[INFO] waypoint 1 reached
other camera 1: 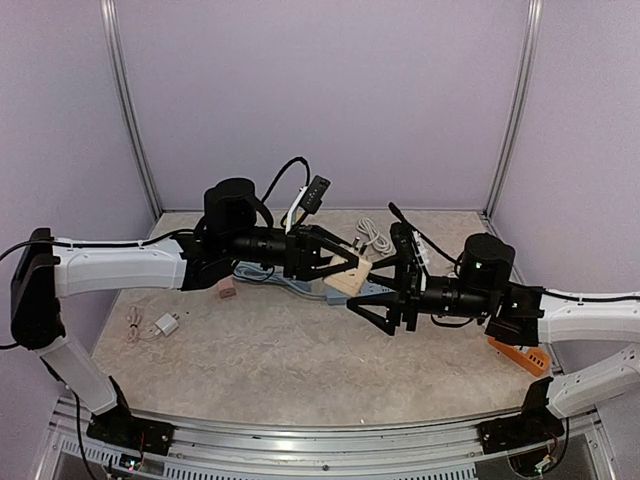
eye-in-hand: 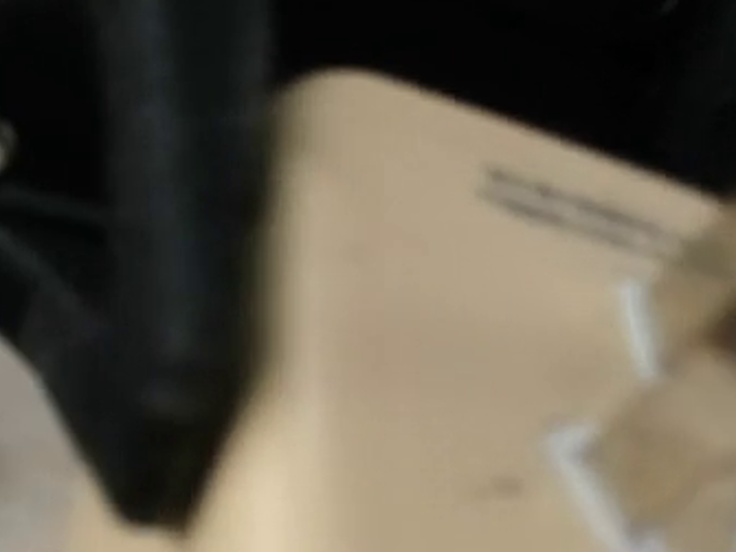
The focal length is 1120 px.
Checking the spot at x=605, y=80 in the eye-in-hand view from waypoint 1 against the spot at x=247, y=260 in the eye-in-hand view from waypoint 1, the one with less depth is the spot at x=247, y=260 in the eye-in-hand view from waypoint 1.
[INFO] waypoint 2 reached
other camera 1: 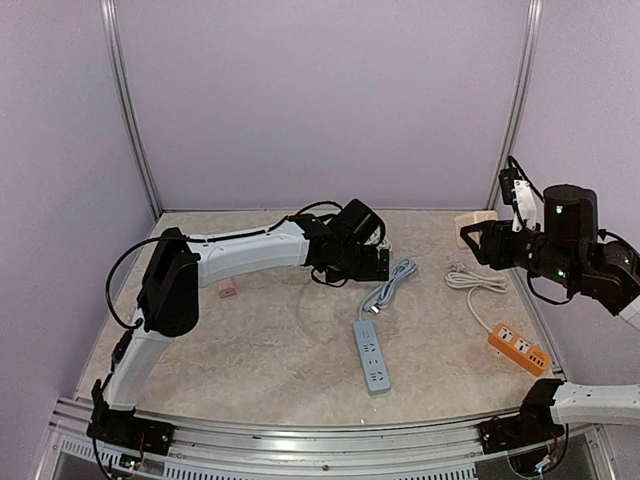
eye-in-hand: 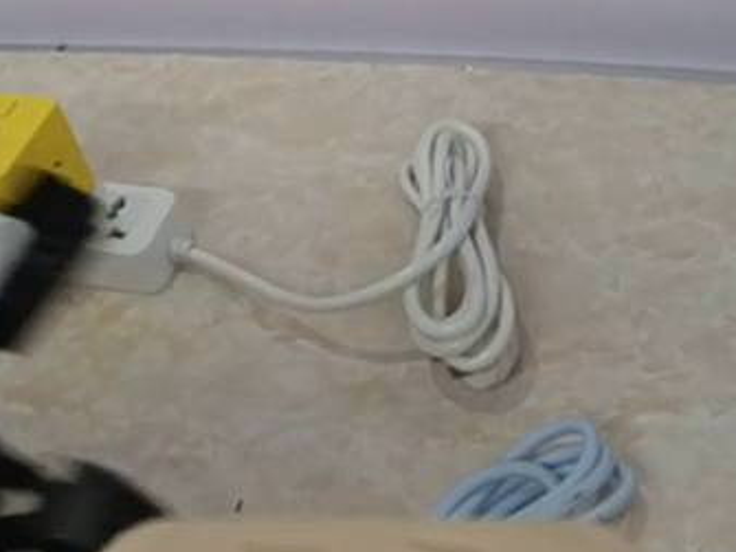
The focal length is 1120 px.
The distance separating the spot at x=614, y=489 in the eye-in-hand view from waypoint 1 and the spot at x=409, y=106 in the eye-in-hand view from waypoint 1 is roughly 0.03 m.
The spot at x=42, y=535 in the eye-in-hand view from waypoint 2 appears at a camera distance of 0.29 m.
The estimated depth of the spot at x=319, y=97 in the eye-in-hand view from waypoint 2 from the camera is 0.67 m.
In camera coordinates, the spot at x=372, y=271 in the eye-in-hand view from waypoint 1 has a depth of 0.07 m.
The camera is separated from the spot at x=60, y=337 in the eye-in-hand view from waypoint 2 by 0.57 m.
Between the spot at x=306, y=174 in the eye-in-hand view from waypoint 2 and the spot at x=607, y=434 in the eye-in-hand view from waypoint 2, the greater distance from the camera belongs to the spot at x=306, y=174 in the eye-in-hand view from waypoint 2.
